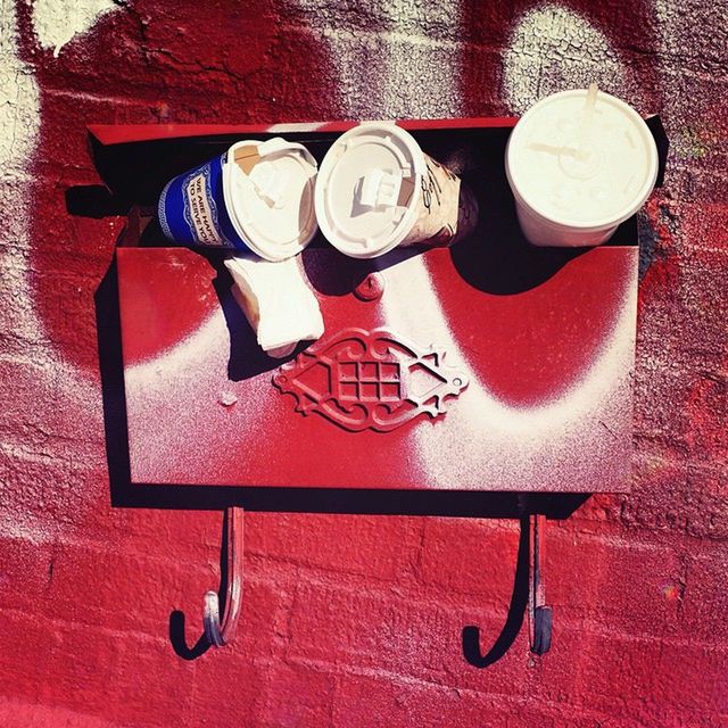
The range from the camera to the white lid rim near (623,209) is 0.696 meters.
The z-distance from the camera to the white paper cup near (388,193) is 0.718 meters.
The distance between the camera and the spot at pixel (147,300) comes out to 0.776 meters.
